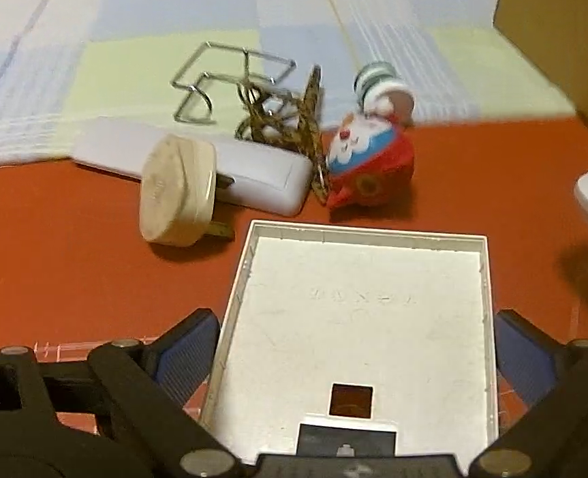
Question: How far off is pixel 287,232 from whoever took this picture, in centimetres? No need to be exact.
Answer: 18

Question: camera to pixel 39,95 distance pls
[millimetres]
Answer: 335

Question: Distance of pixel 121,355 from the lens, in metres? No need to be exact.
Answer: 0.10

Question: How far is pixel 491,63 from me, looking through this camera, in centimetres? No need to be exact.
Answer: 38

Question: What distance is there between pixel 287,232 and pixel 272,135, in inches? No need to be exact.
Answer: 5

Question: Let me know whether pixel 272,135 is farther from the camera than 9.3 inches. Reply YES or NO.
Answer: YES

